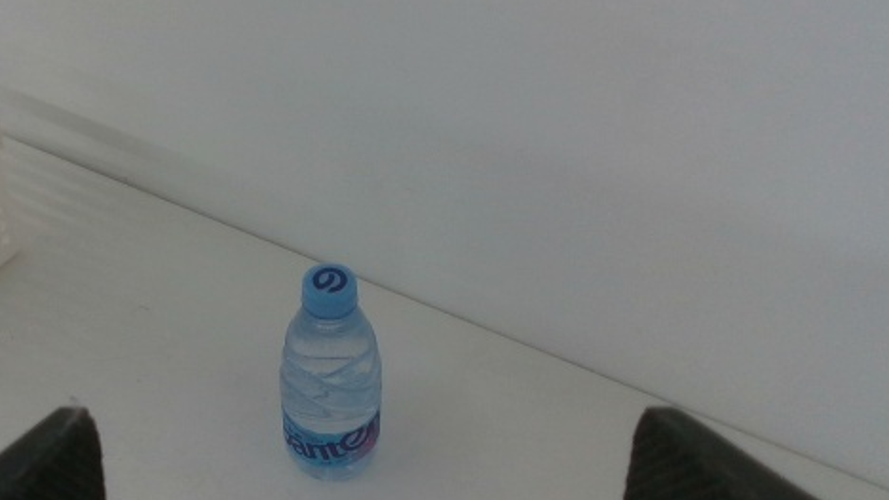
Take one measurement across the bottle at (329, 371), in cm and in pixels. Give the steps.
Physical size ≈ 6.0 cm
Endpoints: (282, 371), (380, 371)
Size in pixels = 380 − 282 = 98 px
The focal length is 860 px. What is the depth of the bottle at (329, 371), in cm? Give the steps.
Depth = focal length × physical size / size in pixels = 860 × 6.0 / 98 = 52.7 cm
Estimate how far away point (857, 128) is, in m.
0.437
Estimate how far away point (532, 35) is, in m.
0.495
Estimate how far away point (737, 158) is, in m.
0.480
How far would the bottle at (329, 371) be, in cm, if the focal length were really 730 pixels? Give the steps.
Depth = focal length × physical size / size in pixels = 730 × 6.0 / 98 = 44.7 cm
